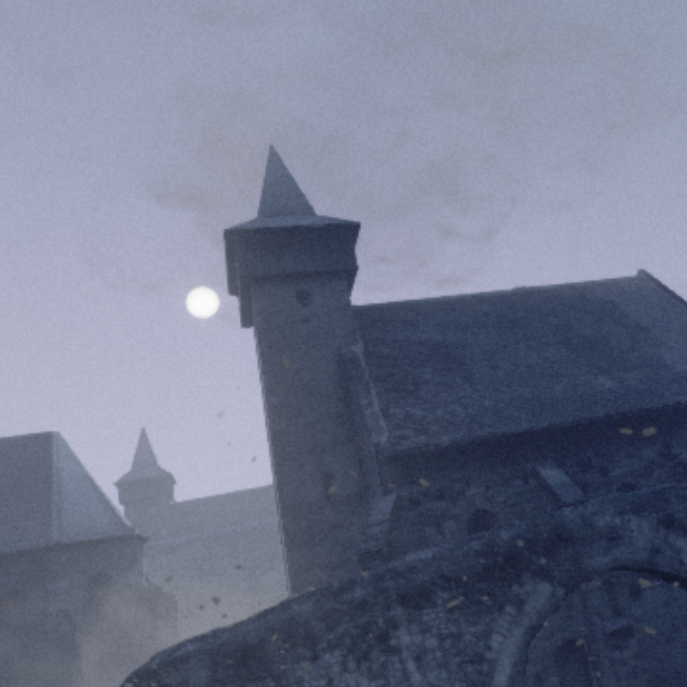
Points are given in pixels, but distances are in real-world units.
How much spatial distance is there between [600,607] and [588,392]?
623cm

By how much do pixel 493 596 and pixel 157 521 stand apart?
46430mm

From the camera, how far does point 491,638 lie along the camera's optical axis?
1054 cm

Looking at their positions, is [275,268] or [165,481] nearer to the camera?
[275,268]

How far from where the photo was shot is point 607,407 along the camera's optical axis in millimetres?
16651

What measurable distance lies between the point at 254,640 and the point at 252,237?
42.5 feet

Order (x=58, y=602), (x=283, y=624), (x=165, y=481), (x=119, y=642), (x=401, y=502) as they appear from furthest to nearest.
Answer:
(x=165, y=481) > (x=119, y=642) > (x=58, y=602) > (x=401, y=502) > (x=283, y=624)

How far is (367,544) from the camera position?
14.1m

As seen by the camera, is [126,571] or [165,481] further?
[165,481]

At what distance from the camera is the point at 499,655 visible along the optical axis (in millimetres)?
10434

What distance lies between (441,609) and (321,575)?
6.62 metres

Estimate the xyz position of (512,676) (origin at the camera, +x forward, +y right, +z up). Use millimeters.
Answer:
(10319, 2975, -5795)

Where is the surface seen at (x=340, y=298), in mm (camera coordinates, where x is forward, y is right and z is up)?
(20047, 31, 1449)

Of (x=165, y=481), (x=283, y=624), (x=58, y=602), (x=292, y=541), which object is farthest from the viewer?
(x=165, y=481)

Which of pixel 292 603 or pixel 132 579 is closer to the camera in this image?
pixel 292 603

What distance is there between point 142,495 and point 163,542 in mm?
12457

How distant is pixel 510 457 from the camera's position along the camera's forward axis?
629 inches

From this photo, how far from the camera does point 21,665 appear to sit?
20946 mm

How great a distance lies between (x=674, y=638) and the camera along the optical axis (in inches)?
575

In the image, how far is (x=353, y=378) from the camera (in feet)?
58.7

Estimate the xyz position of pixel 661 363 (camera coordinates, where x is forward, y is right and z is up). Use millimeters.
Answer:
(18585, 10348, -662)

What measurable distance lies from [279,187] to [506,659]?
17.4m

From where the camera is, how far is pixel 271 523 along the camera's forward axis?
42518 millimetres
